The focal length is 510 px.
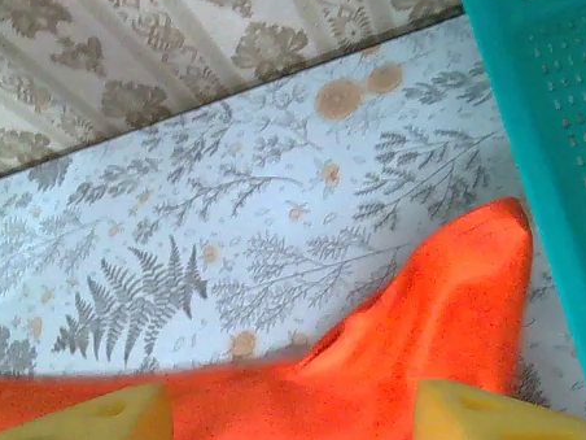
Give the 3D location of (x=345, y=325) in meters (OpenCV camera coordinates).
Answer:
(0.034, 0.069, 0.334)

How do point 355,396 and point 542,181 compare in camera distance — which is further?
point 355,396

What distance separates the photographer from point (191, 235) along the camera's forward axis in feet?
1.40

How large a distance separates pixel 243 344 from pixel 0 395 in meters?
0.23

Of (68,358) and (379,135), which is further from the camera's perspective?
(68,358)

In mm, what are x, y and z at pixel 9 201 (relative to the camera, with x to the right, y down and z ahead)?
(-299, -19, 527)

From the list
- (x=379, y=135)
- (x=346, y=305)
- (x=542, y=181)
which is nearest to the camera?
(x=542, y=181)

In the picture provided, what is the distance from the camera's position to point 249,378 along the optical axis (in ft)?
1.16

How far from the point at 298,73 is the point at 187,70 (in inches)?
3.88

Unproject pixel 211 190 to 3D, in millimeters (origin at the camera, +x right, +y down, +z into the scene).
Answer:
(-70, -26, 435)

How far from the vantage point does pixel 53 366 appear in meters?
0.43

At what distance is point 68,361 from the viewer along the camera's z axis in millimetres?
428

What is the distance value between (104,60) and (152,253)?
16.9cm

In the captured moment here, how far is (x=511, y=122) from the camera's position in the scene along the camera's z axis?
0.806 ft

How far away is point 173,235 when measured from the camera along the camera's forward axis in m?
0.43

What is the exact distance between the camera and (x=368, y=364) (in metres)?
0.32

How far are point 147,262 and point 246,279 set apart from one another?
0.10m

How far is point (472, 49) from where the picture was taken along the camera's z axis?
388 millimetres

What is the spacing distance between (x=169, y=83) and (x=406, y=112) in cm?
21.4

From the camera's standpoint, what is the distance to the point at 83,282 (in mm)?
452

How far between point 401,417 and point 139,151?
0.33 metres

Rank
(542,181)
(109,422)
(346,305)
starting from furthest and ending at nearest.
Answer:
(346,305) > (542,181) > (109,422)
